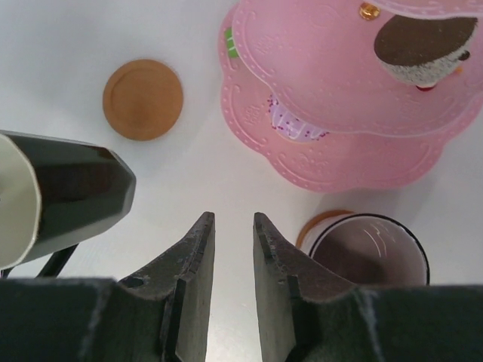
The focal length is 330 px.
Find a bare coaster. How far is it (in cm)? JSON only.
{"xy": [142, 99], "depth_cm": 35.3}
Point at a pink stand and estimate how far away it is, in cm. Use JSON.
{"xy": [367, 162], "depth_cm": 32.3}
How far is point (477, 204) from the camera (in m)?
0.32
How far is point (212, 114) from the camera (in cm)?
35.0
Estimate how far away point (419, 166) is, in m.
0.31
